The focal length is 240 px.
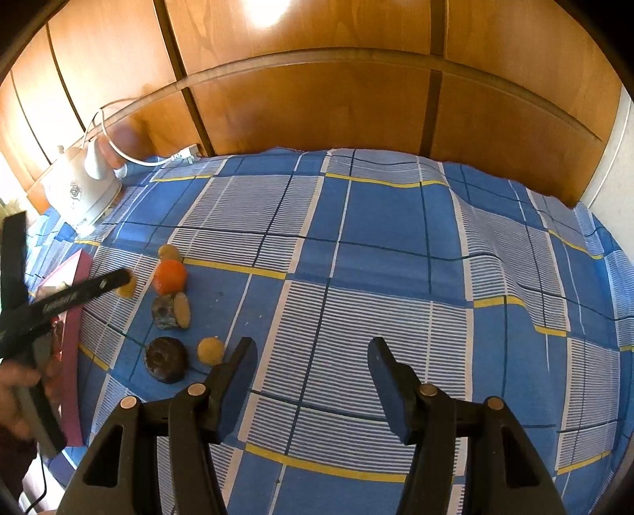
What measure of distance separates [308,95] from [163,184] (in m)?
0.288

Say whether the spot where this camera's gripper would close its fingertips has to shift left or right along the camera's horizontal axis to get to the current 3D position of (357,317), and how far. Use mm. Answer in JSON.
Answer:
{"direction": "right", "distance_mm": 37}

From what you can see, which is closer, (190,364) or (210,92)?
(190,364)

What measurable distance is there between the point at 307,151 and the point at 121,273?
1.056 ft

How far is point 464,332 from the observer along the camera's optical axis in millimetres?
180

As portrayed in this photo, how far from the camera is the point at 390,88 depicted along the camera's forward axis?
248 millimetres

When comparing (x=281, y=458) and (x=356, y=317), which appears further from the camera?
(x=356, y=317)

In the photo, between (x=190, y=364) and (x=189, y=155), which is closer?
(x=190, y=364)

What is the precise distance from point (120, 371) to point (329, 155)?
0.384m

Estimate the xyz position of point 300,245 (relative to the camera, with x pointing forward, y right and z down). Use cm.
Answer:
(24.6, -1.2, -3.1)

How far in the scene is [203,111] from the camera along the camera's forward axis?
1.052ft

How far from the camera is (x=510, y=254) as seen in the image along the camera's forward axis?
21.4cm

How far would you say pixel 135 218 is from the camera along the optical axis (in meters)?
0.311

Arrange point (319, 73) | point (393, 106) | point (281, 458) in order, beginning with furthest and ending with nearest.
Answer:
point (393, 106)
point (319, 73)
point (281, 458)

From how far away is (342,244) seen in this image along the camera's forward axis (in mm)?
241

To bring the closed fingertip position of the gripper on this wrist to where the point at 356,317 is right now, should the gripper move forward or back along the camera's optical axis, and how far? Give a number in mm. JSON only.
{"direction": "forward", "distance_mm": 72}

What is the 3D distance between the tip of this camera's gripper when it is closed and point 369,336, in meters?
0.079

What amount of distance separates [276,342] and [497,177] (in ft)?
1.318

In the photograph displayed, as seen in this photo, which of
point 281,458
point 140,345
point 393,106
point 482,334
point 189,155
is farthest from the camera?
point 189,155

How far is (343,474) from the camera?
132 mm

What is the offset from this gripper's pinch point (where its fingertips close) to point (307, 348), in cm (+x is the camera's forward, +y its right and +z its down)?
(6.3, -0.5, 2.1)

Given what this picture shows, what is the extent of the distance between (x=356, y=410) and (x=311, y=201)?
8.86 inches

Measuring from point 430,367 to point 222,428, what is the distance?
6.53 inches

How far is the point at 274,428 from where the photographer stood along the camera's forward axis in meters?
0.158

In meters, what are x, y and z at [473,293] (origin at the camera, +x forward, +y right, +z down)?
(0.192, 0.151, 0.016)

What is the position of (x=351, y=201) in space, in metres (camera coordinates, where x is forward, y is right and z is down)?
(0.273, 0.046, -0.088)

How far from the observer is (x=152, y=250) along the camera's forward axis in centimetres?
27.0
